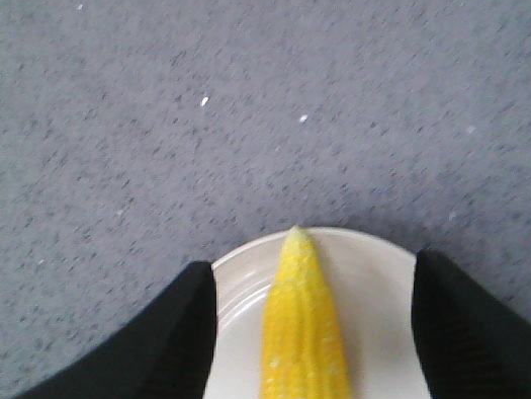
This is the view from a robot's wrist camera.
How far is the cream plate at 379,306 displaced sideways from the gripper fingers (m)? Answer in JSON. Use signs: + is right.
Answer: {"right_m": 0.040}
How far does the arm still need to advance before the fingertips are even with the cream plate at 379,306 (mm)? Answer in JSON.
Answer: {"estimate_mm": 133}
